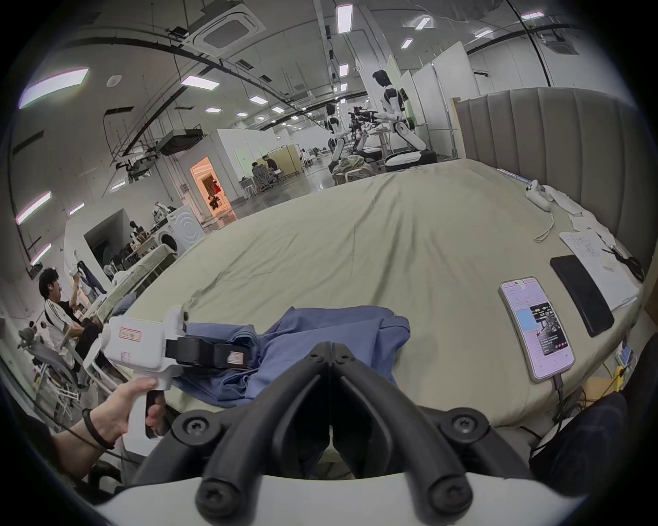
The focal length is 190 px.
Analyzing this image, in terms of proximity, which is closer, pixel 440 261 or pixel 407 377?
pixel 407 377

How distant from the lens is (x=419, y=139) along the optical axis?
1999 millimetres

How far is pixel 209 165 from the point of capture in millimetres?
5655

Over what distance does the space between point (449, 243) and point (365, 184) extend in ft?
2.081

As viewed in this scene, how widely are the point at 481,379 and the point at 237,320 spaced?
0.383m

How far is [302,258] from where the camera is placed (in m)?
0.449

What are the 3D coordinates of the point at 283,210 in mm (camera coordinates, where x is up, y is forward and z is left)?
(260, 927, 226)

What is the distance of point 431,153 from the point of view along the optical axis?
6.421 feet

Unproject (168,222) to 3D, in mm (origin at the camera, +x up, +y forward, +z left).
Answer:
(558, 2054, 2207)

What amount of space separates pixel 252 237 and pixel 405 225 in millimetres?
579

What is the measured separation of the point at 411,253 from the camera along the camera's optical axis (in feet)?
1.097

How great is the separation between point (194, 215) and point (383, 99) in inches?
125.14

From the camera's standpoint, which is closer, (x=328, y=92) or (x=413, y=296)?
(x=413, y=296)

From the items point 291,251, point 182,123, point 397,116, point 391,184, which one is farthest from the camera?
point 182,123

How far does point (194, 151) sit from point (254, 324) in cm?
806.3

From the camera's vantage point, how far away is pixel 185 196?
5831 millimetres

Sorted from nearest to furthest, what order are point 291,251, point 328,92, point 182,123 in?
point 291,251, point 182,123, point 328,92

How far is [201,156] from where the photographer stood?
5.407 meters

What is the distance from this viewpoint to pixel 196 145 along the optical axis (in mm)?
5167

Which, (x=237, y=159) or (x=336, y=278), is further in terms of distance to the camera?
(x=237, y=159)

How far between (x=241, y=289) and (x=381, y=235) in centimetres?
34.7

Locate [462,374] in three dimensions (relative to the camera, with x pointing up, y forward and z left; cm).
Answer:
(-11.4, 14.7, -13.6)

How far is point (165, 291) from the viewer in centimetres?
62.2
